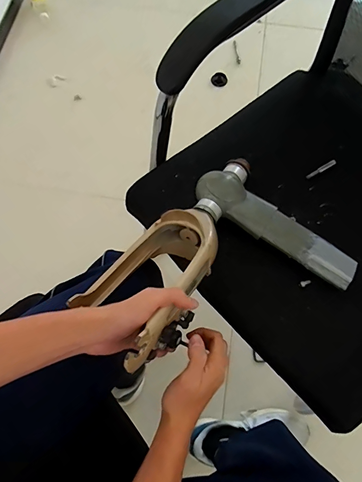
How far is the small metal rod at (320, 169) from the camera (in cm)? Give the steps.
Edge pixels: (306, 178), (336, 160)
Actual span ≈ 5.8 cm
Span in pixels = √((336 − 306)² + (178 − 160)²) = 35 px
Focal length ≈ 370 px
Distance = focal length × actual span / span in pixels = 370 × 5.8 / 35 = 61.3 cm
